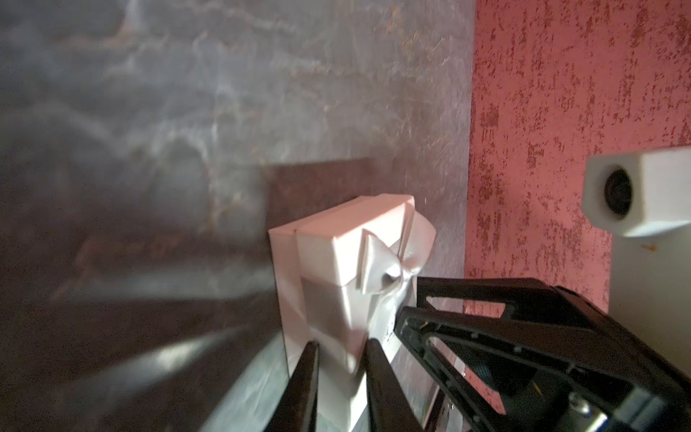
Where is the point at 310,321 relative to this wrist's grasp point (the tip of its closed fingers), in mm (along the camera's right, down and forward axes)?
(-13, -11, 0)

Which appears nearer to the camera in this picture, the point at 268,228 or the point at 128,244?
the point at 128,244

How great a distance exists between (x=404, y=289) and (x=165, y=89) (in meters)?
0.11

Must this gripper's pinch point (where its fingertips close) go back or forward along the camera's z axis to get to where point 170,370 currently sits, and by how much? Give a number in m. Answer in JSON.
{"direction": "back", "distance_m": 0.023}

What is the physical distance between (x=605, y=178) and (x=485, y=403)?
4.51 inches

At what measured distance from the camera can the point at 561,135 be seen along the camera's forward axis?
429 millimetres

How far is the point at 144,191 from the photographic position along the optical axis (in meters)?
0.06

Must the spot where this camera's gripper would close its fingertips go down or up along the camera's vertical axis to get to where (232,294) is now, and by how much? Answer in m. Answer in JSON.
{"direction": "up", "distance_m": 0.024}

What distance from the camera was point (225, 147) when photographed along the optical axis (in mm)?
82

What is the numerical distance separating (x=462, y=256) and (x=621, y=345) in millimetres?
401

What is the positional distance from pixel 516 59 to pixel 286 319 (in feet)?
1.90

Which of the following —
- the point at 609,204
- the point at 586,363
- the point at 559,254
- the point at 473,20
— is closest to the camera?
the point at 586,363

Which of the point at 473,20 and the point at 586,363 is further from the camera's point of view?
the point at 473,20

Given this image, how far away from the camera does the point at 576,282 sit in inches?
17.59

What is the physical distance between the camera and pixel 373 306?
0.317 feet

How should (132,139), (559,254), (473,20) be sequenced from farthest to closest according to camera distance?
(559,254)
(473,20)
(132,139)

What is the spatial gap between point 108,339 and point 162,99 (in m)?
0.06

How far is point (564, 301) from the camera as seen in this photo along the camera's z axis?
0.13 meters

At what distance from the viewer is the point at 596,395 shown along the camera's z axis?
0.279ft

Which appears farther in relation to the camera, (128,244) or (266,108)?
(266,108)

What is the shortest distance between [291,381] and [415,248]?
75 millimetres

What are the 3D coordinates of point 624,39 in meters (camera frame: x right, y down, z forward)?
(0.433, -0.253, 0.373)

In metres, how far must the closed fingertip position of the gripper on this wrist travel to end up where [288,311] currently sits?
0.03

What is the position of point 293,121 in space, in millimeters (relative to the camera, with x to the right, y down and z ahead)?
(-22, -38, 105)

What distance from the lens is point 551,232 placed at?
457 mm

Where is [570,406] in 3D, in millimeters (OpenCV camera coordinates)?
(87, 69, 93)

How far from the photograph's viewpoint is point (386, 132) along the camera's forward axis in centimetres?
17.7
